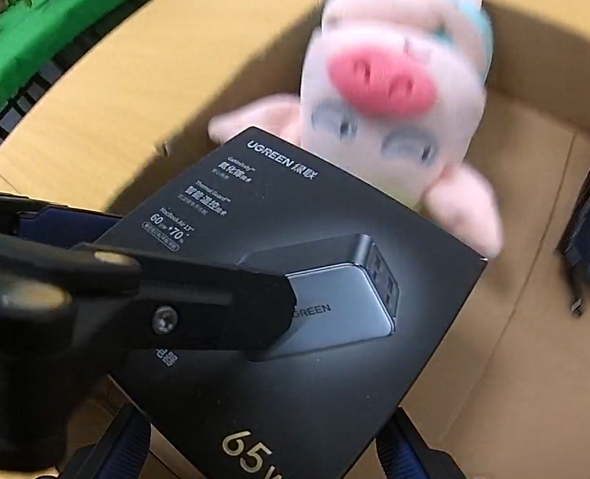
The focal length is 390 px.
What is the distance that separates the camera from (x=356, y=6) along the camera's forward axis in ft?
0.575

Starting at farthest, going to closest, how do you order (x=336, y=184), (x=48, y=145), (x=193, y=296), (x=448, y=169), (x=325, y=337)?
(x=48, y=145) > (x=448, y=169) > (x=336, y=184) > (x=325, y=337) > (x=193, y=296)

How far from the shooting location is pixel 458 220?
17.0 cm

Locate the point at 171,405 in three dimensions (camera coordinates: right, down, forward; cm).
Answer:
(-3.4, 4.5, 9.7)

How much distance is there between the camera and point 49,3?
832 mm

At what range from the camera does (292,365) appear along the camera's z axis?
102 millimetres

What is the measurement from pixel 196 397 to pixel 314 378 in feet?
0.107

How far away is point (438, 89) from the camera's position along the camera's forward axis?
0.155 m

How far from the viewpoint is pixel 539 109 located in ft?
0.776

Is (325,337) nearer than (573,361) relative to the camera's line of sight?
Yes

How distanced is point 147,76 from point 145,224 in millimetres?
332

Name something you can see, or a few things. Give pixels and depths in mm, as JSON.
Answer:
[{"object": "charger box", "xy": [310, 346], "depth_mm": 105}]

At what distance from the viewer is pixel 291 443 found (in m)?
0.090

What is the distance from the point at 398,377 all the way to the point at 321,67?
0.133m

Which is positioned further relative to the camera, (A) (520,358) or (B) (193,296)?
(A) (520,358)

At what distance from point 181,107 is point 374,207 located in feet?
0.851

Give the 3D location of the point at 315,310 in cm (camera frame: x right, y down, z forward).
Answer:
(0.6, 2.0, 10.8)

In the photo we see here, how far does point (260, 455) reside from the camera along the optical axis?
8.9 centimetres
